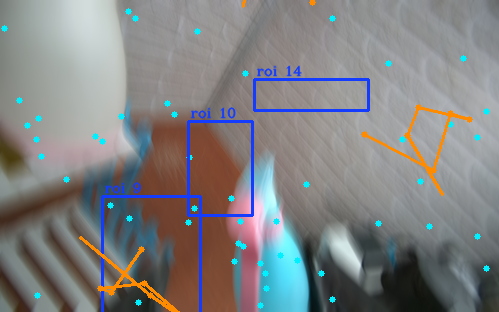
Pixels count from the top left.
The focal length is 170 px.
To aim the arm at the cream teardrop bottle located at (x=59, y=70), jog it 12.0 cm left and 8.6 cm up.
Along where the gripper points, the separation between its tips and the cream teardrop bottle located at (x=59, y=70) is 6.3 cm.
